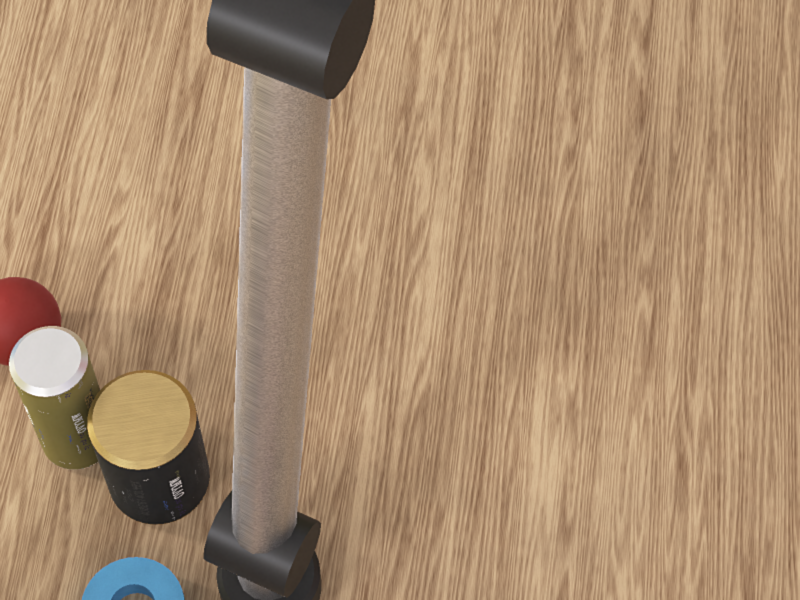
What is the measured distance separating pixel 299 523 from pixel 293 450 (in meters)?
0.106

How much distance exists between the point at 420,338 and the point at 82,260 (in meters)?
0.272

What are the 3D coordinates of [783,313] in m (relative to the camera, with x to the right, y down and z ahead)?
(0.295, 0.010, 1.371)

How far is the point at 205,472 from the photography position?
127.5 cm

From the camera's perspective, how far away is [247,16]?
798mm

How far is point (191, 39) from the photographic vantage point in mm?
1491

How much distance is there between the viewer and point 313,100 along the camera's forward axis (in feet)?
2.746

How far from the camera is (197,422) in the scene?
121.6 centimetres

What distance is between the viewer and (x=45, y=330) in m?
1.210

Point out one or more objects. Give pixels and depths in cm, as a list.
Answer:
- can (149,446): 119.6 cm

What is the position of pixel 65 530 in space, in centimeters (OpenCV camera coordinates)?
(-24.1, 16.6, 128.5)

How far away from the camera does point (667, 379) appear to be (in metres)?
1.344

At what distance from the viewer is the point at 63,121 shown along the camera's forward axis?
1.452 m

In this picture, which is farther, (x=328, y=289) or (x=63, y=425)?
(x=328, y=289)

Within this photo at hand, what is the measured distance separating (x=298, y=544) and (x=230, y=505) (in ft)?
0.172

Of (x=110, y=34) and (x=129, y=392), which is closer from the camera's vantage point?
(x=129, y=392)

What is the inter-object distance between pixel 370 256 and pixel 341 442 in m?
0.159

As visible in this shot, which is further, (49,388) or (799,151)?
(799,151)
